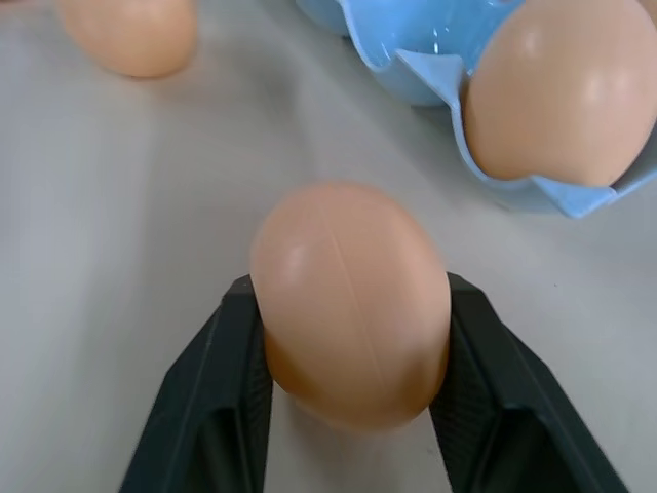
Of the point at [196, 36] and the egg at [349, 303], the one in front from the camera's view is the egg at [349, 303].
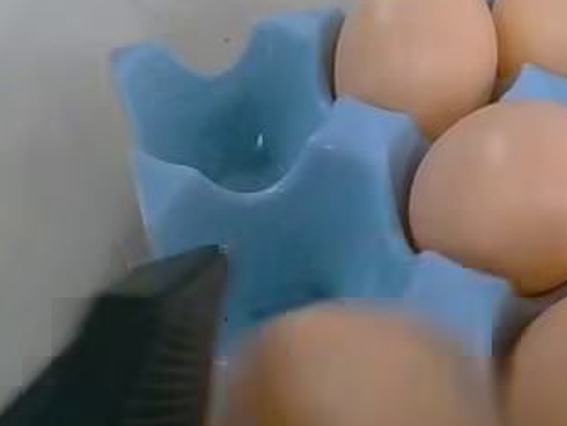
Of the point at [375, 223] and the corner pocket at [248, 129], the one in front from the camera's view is the point at [375, 223].
